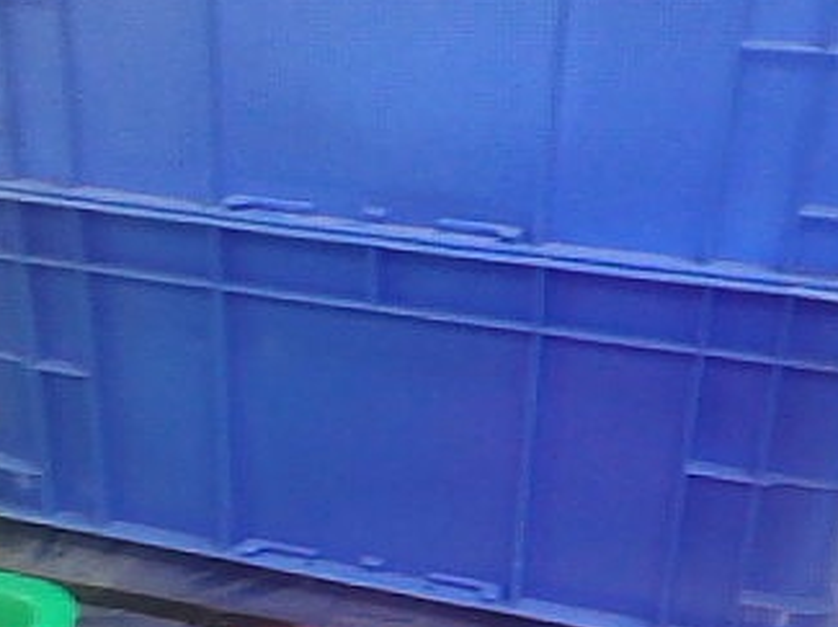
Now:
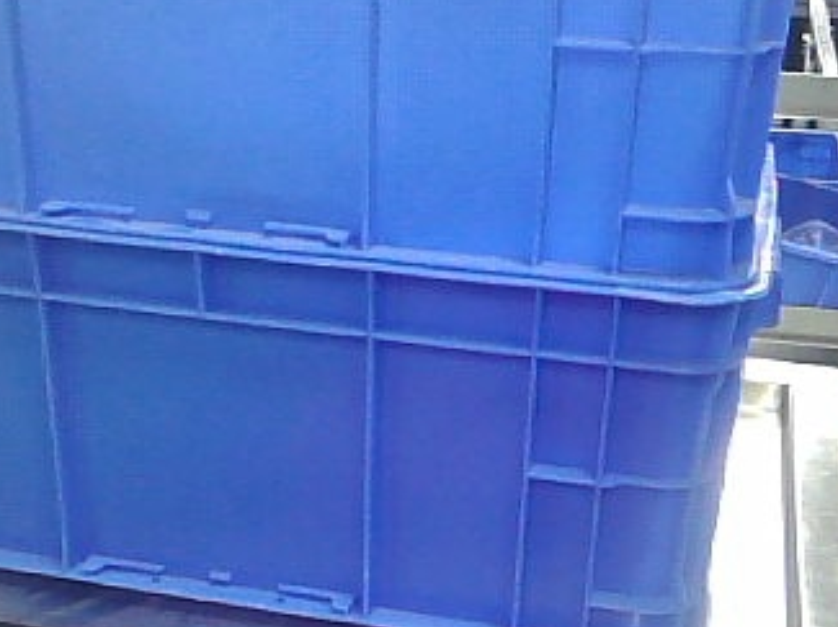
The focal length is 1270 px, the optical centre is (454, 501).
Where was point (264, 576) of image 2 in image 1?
[415, 563]
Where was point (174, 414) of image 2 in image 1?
[338, 402]
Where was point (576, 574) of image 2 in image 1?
[728, 571]
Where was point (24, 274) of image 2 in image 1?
[204, 265]
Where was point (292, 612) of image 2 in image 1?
[440, 599]
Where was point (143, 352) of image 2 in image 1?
[312, 342]
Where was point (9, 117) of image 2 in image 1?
[198, 113]
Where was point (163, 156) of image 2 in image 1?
[344, 152]
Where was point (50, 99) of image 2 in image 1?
[238, 96]
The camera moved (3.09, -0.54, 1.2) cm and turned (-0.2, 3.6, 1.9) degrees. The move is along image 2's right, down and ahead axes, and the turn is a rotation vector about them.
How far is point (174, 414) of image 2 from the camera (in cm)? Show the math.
Same point in image 1: (338, 402)
Lens distortion: small
Corrected for the turn = (338, 402) rotated by (0.2, -3.6, -1.9) degrees = (254, 402)
Disparity in x = 254 − 174 = 80 px
Pixels from centre = 254 − 454 = -200 px
Depth = (focal length × move right − pixels from centre × move ahead) ÷ disparity = (1270 × 3.09 − (-200) × 1.2) ÷ 80 = (3924.3 − (-240)) ÷ 80 = 4164.3 ÷ 80 = 52.1 cm
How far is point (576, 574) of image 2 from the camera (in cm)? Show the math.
Same point in image 1: (728, 571)
Lens distortion: small
Corrected for the turn = (728, 571) rotated by (0.2, -3.6, -1.9) degrees = (648, 558)
Disparity in x = 648 − 576 = 72 px
Pixels from centre = 648 − 454 = 194 px
Depth = (focal length × move right − pixels from centre × move ahead) ÷ disparity = (1270 × 3.09 − 194 × 1.2) ÷ 72 = (3924.3 − 232.8) ÷ 72 = 3691.5 ÷ 72 = 51.3 cm
